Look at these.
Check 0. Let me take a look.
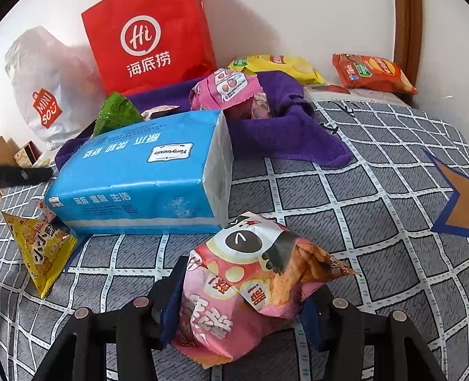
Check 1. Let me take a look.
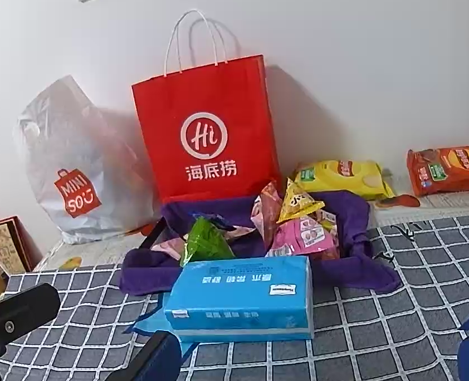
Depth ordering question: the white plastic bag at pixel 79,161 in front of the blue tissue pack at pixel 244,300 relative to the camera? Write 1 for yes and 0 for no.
0
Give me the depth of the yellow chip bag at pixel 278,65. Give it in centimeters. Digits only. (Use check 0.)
33.9
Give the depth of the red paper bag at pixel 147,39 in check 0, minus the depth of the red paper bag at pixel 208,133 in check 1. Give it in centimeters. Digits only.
-29.8
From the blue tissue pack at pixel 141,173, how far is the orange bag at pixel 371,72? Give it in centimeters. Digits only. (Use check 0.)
45.5
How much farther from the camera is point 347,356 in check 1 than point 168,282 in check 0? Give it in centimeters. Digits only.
21.2
